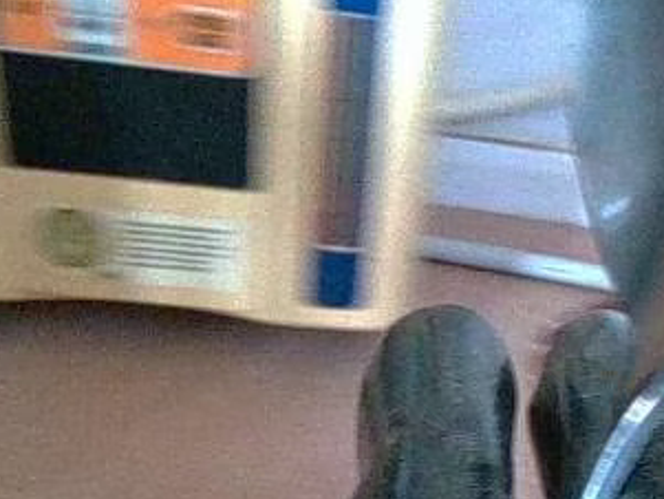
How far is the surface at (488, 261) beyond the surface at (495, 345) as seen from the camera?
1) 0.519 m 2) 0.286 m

2)

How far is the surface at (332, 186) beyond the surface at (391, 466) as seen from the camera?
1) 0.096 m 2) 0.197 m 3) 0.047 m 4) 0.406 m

2)

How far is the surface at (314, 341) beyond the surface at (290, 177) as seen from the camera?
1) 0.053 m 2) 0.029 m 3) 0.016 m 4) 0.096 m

1)

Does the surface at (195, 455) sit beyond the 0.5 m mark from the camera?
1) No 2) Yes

1)

